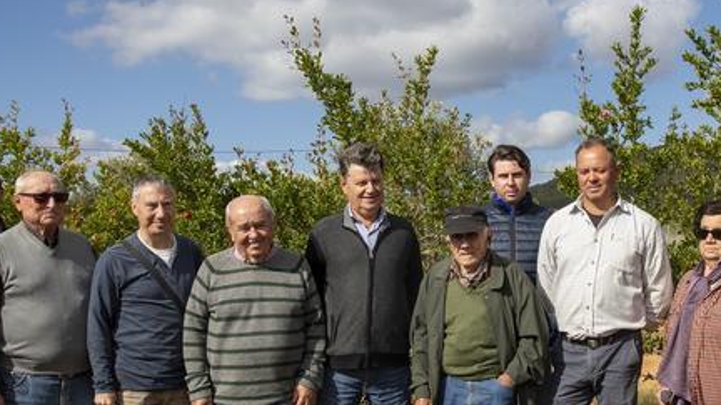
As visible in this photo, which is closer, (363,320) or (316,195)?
(363,320)

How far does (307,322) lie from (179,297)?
0.69m

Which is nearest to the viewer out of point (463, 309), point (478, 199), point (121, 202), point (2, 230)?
point (463, 309)

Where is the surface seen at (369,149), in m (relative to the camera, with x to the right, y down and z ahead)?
(0.06, -0.30, 5.11)

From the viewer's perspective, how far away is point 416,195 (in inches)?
269

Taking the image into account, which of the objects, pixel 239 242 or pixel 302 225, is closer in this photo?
pixel 239 242

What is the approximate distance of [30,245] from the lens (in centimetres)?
504

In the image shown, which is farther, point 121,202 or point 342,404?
point 121,202

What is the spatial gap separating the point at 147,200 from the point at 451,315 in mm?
1723

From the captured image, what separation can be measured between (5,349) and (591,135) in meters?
3.74

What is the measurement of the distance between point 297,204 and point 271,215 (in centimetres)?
191

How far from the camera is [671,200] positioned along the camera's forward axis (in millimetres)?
5582

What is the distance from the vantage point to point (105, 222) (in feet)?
28.8

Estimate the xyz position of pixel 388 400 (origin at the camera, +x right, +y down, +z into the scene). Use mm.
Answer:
(159, 1121, 5023)

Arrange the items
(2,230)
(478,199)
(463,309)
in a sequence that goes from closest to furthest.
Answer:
(463,309) < (2,230) < (478,199)

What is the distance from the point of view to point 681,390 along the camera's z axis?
178 inches

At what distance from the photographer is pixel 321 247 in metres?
5.15

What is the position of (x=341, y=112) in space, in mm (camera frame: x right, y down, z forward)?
(-126, -663, 6747)

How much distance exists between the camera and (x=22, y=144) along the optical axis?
848 centimetres

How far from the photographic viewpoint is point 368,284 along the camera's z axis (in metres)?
4.99

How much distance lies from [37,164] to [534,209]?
529 cm

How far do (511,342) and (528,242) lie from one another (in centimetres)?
74

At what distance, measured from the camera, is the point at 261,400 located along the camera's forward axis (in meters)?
4.86
